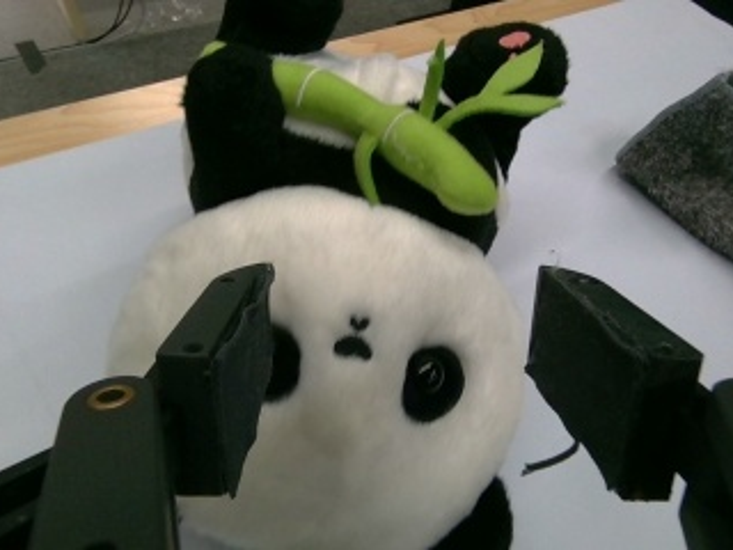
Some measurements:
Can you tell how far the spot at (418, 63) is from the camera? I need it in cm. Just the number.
38.7
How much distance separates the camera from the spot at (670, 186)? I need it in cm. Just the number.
31.1
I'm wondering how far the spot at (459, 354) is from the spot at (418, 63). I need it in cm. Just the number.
29.6
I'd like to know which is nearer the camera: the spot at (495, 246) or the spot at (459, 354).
spot at (459, 354)
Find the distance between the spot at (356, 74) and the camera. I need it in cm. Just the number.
20.1
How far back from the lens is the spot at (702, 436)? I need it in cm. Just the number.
6.7
